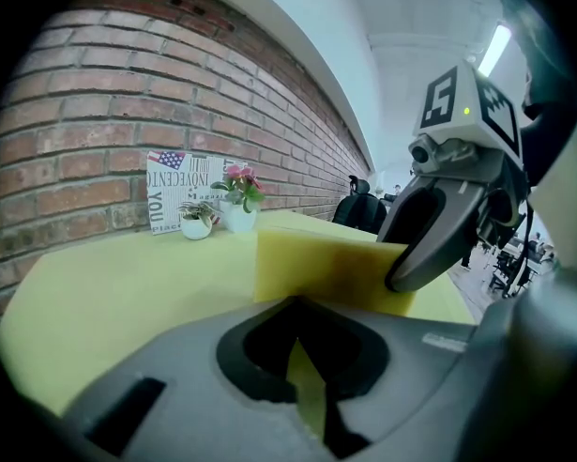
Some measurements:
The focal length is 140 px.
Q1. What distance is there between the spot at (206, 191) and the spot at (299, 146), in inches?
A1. Straight line: 19.8 in.

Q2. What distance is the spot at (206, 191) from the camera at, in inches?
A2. Its depth is about 12.1 in.

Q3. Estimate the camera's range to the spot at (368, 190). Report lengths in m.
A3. The spot at (368, 190) sits about 1.268 m away.

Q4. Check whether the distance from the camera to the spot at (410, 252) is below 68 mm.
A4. Nope

